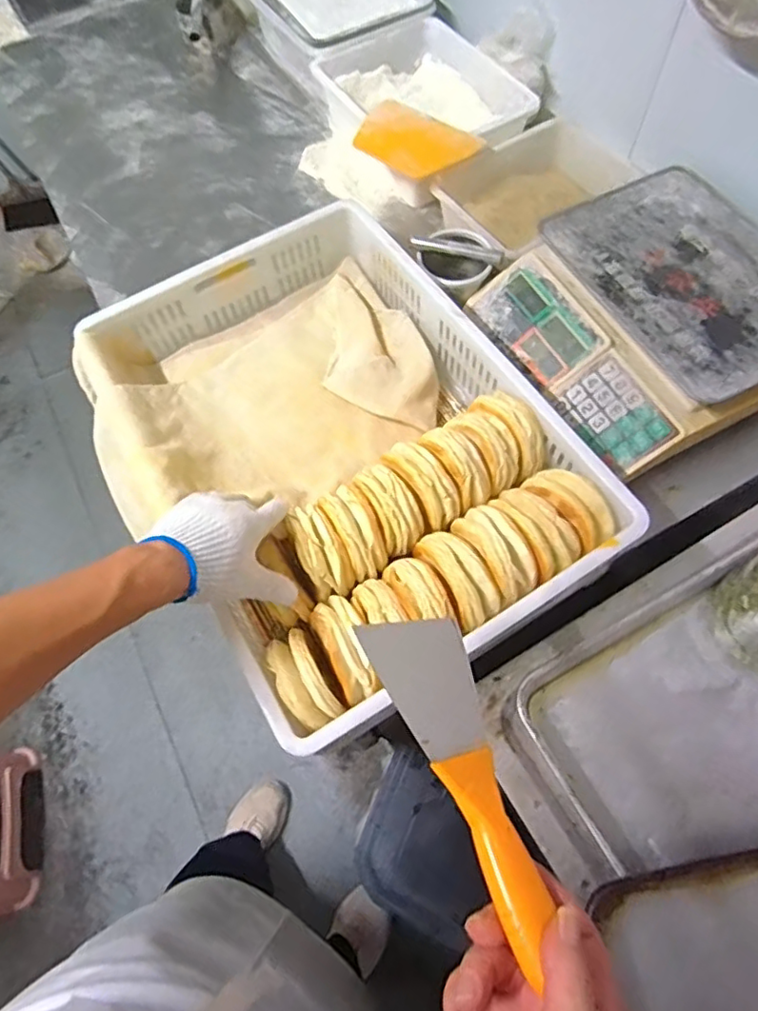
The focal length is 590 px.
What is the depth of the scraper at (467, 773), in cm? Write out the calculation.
Edges: (361, 625), (541, 993)
Real span ≈ 26.3 cm
Span in the image = sqrt((541 - 361)^2 + (993 - 625)^2) = 410 px
Depth = focal length * real span / span in the image = 590 * 26.3 / 410 = 37.8 cm
